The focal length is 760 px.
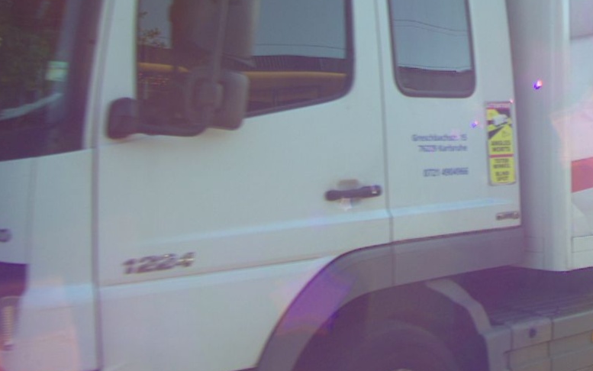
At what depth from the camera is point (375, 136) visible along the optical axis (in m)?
3.04

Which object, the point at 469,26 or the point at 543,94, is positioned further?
the point at 543,94

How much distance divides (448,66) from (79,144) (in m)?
1.57

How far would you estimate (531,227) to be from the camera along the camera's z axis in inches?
142

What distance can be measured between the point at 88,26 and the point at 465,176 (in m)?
1.68

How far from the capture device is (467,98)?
333 centimetres

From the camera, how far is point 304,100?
9.27 feet

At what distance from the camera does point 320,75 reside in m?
2.87

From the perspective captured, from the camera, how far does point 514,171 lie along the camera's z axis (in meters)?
3.47

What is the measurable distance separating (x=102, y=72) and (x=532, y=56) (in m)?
2.12

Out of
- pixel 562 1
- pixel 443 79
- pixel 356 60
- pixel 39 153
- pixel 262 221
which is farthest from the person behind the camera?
pixel 562 1

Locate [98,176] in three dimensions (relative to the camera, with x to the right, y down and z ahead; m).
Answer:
(-0.61, -0.03, 2.46)

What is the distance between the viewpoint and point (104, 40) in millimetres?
2395

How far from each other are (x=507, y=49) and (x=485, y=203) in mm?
732

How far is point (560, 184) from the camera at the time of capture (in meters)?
3.47

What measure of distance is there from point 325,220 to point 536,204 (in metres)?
1.27

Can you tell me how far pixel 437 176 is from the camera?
3195mm

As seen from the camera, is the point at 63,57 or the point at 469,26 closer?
the point at 63,57

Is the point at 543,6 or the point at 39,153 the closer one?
the point at 39,153

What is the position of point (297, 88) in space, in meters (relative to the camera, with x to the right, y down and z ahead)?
(0.01, -0.34, 2.82)

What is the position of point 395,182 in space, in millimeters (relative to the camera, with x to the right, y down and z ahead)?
(409, -12, 3071)

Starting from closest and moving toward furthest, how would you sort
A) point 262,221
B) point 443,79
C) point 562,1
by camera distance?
1. point 262,221
2. point 443,79
3. point 562,1

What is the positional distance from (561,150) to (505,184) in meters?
0.33
